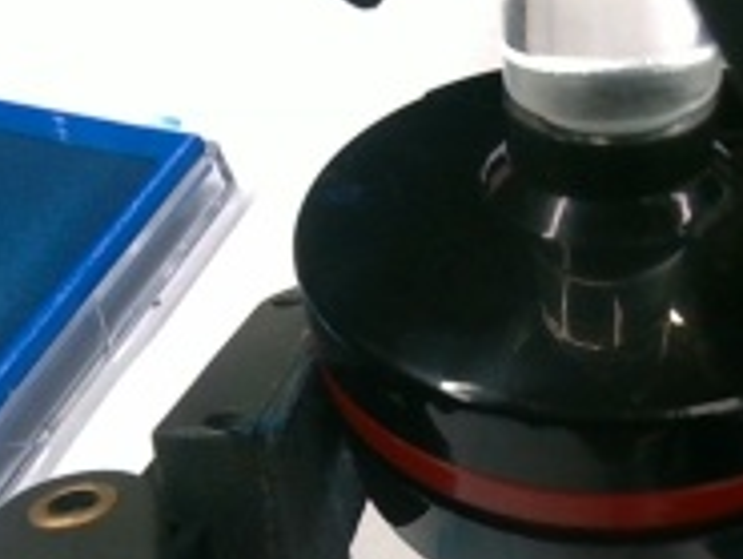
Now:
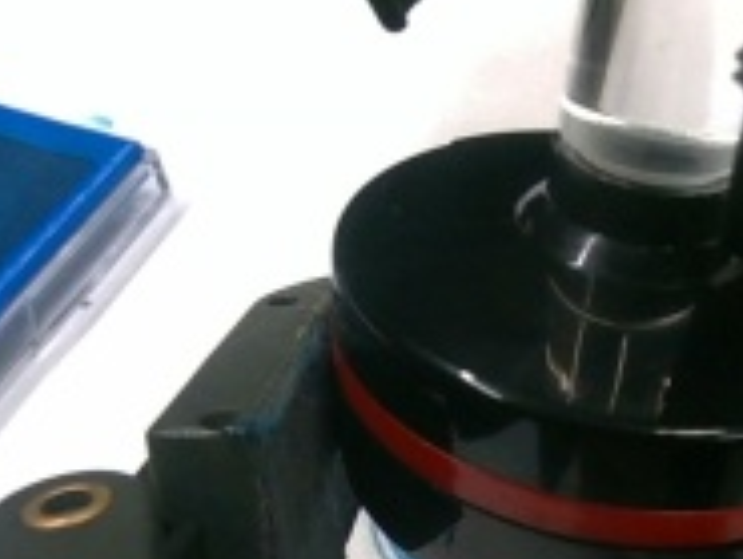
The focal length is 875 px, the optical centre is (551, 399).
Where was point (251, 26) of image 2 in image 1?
[311, 12]
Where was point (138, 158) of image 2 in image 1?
[200, 152]
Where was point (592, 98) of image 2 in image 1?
moved
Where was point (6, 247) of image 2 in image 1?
[75, 251]
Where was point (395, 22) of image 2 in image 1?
moved
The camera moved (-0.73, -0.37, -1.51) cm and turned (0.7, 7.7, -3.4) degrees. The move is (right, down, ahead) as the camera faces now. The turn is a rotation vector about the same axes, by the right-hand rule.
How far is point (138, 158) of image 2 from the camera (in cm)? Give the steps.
Match in image 1: (200, 152)
Lens distortion: small
Corrected for the turn = (200, 152) rotated by (-0.7, -7.7, 3.4) degrees = (73, 123)
Disparity in x = 73 - 138 = -65 px
Pixels from centre = 73 - 551 = -478 px
Depth = (focal length · move right - pixels from centre · move ahead) / disparity = (875 · (-0.73) - (-478) · (-1.51)) / (-65) = (-638.75 - 721.78) / (-65) = -1360.53 / (-65) = 20.9 cm
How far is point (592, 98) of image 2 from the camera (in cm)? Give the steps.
Match in image 1: it moved, so can't triangulate
Depth by eye ≈ 6.7 cm
